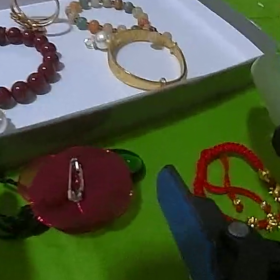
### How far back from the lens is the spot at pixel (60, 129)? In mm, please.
That's 130 millimetres.

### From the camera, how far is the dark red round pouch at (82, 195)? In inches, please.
Looks like 5 inches.

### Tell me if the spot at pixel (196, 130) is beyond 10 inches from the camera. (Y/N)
N

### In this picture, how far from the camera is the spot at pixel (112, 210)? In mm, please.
Approximately 120 millimetres.

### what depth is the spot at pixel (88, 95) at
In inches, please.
Around 7 inches.

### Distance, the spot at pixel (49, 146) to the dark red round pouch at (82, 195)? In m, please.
approx 0.04 metres

